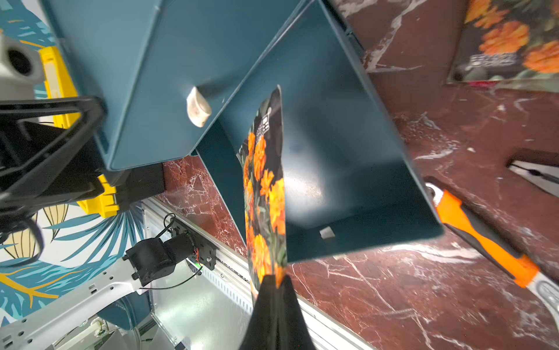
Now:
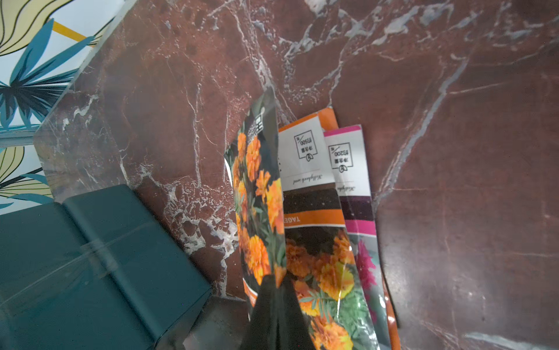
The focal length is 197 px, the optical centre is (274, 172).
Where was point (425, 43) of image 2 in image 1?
out of view
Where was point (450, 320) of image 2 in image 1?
out of view
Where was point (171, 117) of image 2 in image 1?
out of view
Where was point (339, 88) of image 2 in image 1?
out of view
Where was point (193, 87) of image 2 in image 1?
out of view
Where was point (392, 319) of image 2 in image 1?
out of view
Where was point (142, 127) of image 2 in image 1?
out of view
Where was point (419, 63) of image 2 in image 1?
out of view
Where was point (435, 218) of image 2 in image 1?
out of view
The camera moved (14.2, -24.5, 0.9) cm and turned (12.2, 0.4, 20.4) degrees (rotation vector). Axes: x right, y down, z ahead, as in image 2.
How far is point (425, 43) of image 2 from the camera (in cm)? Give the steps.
Same point in image 1: out of view, so can't triangulate
Depth by eye: about 10.9 cm
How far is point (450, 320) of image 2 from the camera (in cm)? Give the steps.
Same point in image 1: out of view, so can't triangulate
Depth by eye: about 13.2 cm
